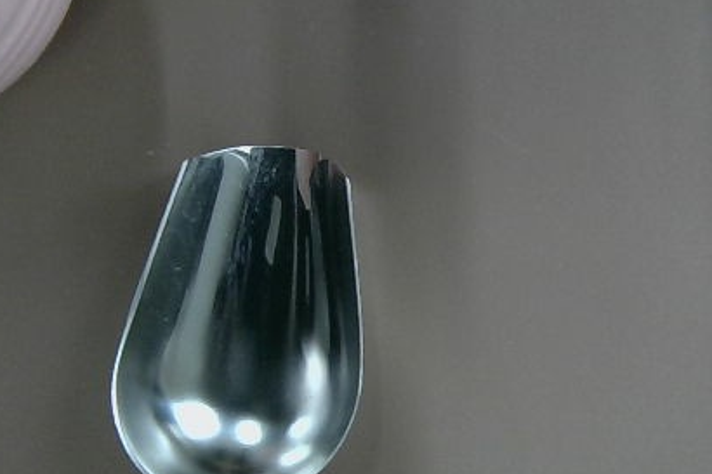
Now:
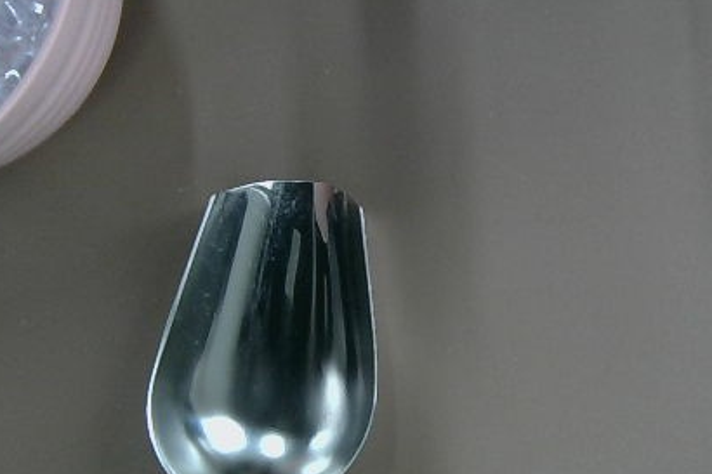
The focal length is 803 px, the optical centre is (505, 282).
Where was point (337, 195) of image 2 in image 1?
[322, 162]
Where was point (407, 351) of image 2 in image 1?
[394, 333]
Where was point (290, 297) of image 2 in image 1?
[269, 272]
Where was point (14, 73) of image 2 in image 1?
out of view
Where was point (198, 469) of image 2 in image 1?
[168, 458]
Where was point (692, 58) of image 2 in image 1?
[707, 23]
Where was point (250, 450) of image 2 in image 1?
[224, 437]
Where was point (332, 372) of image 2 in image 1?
[314, 353]
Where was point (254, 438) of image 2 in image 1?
[228, 423]
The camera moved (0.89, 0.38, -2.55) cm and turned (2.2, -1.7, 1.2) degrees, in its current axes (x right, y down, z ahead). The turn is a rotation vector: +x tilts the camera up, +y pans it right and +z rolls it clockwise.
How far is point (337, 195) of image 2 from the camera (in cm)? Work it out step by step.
Match in image 1: (322, 162)
Lens distortion: small
With the camera's turn undone = (322, 162) rotated by (-2.2, 1.7, -1.2) degrees = (346, 198)
Disparity in x = 346 - 337 = 9 px, too small to triangulate
Depth by eye ≈ 37.4 cm
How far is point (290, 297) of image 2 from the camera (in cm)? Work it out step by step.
Match in image 1: (269, 272)
Lens distortion: small
With the camera's turn undone = (269, 272) rotated by (-2.2, 1.7, -1.2) degrees = (295, 307)
Disparity in y = 307 - 297 = 10 px
Pixels from centre = 307 - 282 = 25 px
Depth = (focal length * move down - pixels from centre * move ahead) / disparity = (803 * 0.38 - 25 * (-2.55)) / 10 = (305.14 - (-63.75)) / 10 = 368.89 / 10 = 36.9 cm
